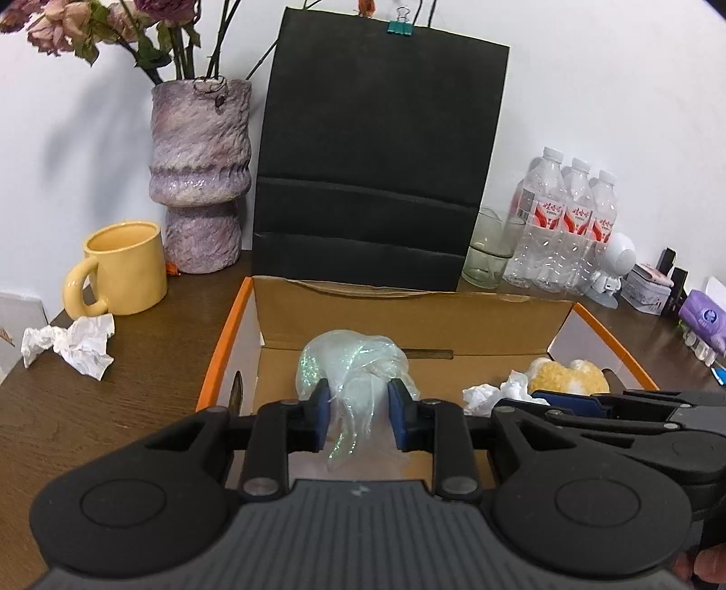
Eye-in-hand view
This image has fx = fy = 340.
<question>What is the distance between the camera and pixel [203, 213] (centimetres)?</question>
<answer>About 36.5 cm</answer>
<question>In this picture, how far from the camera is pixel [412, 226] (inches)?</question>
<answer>About 15.0 in</answer>
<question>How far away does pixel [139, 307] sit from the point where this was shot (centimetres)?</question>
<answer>About 31.1 cm</answer>
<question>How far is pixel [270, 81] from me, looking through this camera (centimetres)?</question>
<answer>About 28.8 cm</answer>
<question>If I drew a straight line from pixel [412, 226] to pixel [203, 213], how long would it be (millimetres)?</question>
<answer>About 249 mm</answer>
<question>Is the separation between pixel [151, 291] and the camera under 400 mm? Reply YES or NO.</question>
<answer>YES</answer>
